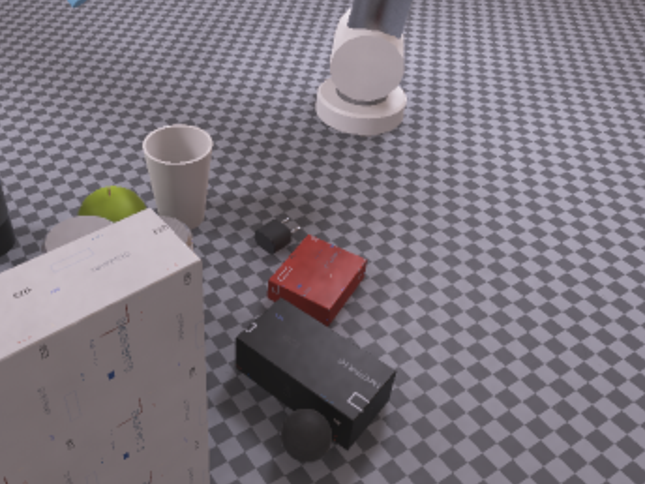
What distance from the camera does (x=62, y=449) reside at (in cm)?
37.1

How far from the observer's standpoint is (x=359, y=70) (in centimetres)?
89.3

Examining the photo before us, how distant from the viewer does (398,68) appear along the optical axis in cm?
88.7

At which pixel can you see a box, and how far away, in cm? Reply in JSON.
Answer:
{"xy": [317, 278], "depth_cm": 70.0}

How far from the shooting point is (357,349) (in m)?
0.616

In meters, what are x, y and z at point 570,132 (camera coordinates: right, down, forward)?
(0.347, -0.158, 1.002)

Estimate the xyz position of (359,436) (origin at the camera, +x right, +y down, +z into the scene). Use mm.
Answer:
(29, 167, 603)

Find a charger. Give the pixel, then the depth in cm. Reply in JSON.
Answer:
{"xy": [274, 235], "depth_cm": 74.8}

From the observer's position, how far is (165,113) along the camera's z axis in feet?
3.138

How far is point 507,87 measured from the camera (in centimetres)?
108.7

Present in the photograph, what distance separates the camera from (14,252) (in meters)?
0.722

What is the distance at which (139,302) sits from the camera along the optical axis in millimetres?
345

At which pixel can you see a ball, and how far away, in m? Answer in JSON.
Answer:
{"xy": [306, 436], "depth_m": 0.555}
